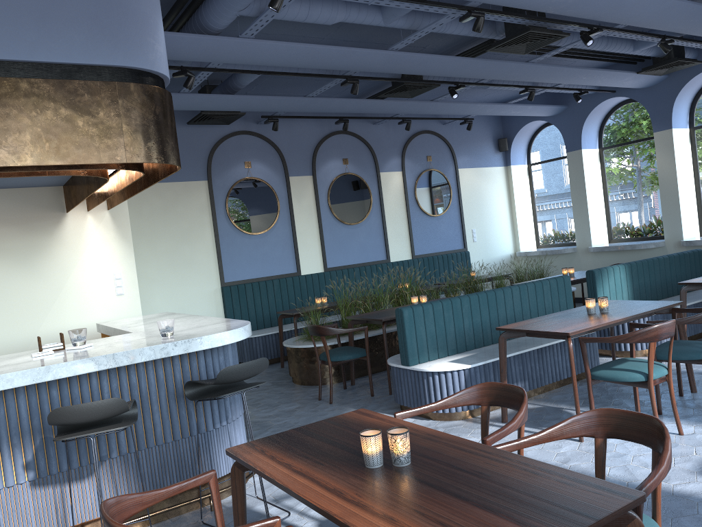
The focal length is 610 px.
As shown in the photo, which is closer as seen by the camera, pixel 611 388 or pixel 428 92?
pixel 611 388

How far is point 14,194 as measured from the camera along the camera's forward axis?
19.6ft

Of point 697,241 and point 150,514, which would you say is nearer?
point 150,514

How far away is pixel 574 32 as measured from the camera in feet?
23.7

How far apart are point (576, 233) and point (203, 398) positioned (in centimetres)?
885

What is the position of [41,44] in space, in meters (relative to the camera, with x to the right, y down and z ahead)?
(-1.79, -1.26, 3.51)

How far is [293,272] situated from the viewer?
30.7 ft

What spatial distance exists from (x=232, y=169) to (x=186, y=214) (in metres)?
0.97

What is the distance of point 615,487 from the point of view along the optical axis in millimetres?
1755

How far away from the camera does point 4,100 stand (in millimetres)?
3398

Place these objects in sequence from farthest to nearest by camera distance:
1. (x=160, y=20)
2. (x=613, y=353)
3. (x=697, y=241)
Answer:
(x=697, y=241)
(x=613, y=353)
(x=160, y=20)

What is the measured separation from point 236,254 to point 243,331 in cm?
511

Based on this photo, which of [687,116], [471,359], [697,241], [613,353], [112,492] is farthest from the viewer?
[687,116]

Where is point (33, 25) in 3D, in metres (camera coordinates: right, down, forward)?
(-1.82, -1.37, 3.49)

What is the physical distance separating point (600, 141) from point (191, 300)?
746 centimetres

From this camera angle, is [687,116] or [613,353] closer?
[613,353]

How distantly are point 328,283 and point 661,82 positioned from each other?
19.4ft

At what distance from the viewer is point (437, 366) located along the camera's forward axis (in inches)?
199

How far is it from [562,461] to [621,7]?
4130 mm

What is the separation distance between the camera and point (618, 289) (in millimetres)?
6723

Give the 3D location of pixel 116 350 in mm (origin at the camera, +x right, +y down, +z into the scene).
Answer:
(-1335, 495, 3467)

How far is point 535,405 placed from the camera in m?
5.15

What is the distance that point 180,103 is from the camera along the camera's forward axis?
7.09 m
